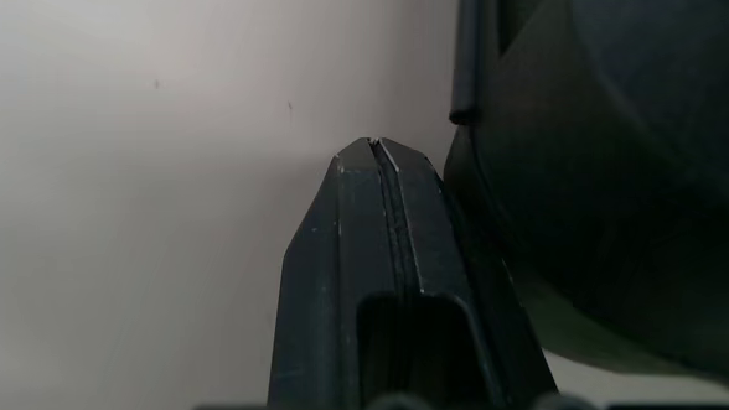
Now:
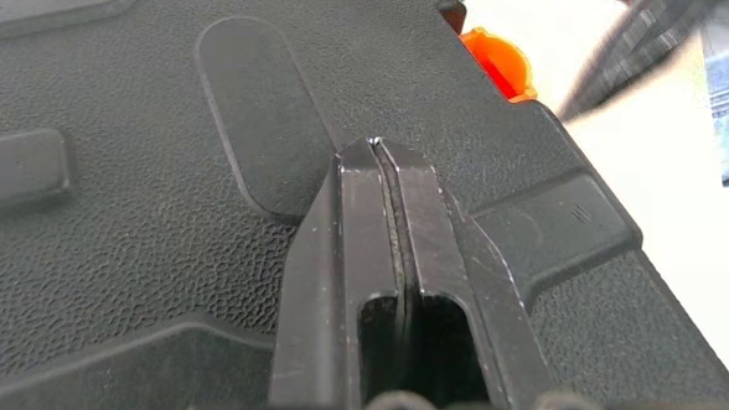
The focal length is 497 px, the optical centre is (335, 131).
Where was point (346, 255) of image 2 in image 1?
on the gripper
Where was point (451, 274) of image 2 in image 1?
on the gripper
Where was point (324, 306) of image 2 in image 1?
on the gripper
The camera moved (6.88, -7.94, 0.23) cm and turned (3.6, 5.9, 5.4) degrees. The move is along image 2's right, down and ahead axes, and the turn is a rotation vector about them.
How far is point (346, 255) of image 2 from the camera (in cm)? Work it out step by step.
Match in image 1: it moves with the camera, so can't triangulate
Depth ≈ 6.1 cm
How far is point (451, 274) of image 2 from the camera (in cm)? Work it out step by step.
Match in image 1: it moves with the camera, so can't triangulate
Depth ≈ 6.1 cm
